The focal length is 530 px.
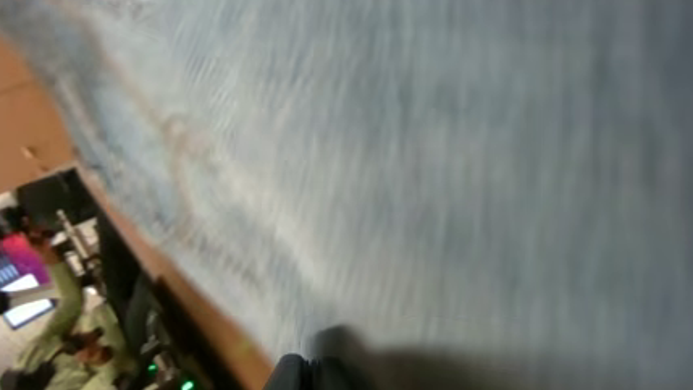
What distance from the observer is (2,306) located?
2.700 metres

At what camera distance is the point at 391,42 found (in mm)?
88

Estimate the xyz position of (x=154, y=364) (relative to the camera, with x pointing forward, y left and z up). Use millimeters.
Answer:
(497, 187, -165)

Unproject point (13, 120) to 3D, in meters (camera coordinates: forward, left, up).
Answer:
(0.773, 0.517, 0.115)

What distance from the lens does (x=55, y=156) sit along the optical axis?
83.0 cm

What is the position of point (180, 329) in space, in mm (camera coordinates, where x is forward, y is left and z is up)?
(529, 172, -138)

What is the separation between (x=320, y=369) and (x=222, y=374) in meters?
0.416

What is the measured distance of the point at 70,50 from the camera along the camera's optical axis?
194 millimetres

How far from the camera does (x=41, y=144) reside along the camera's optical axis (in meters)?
0.809

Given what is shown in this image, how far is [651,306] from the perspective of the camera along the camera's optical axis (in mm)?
72

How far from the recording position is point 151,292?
0.598 meters

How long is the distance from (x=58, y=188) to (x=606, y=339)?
3454 mm

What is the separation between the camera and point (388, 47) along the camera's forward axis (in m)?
0.089

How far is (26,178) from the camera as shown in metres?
0.813

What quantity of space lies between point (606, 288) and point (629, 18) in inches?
1.42
